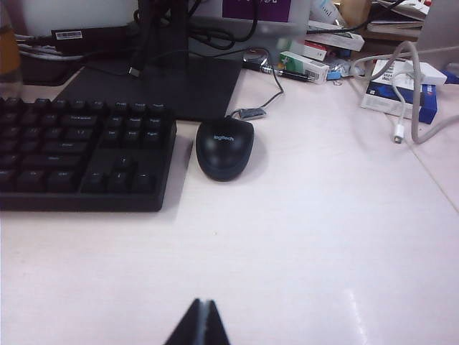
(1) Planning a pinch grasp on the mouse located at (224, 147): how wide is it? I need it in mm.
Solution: 58
